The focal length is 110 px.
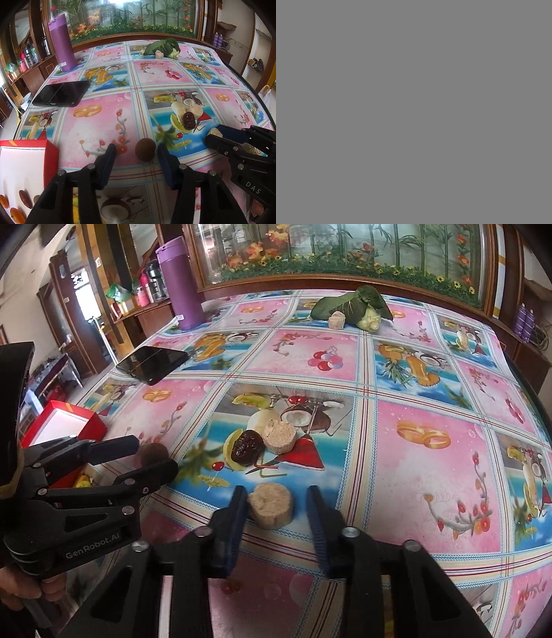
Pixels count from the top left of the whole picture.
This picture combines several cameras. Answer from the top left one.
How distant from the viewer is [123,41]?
0.89 meters

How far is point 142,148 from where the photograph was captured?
11.6cm

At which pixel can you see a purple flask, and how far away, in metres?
(62, 45), 0.219 metres

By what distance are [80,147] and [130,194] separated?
0.09 meters

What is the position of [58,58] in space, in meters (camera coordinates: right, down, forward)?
(-0.268, -0.207, 0.250)

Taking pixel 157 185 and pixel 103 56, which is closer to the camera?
pixel 157 185

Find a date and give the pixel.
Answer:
[25, 199]

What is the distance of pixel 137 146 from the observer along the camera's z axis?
11.8 cm

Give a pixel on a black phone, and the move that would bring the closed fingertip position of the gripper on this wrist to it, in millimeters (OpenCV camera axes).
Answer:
(60, 93), offset (-170, -90, 58)

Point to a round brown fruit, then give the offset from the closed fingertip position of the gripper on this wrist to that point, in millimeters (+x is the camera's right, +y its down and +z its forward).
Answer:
(145, 151), offset (11, 2, -15)

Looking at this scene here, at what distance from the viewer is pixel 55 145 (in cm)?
12.9

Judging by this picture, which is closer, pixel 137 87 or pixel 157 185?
pixel 157 185

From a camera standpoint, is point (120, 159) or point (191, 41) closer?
point (120, 159)

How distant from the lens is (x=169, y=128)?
5.70 inches

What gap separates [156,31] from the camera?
2.869 feet

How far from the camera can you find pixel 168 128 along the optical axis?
0.14m

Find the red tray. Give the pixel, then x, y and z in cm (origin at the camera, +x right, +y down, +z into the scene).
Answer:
[50,151], at (-11.2, 4.3, 9.9)

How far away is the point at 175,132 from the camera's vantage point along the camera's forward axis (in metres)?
0.14

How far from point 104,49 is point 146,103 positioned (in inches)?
13.98

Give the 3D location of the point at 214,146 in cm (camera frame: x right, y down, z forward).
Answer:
(9.9, 3.5, 10.4)

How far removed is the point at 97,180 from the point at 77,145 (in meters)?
0.09

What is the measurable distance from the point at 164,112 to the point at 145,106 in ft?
0.11
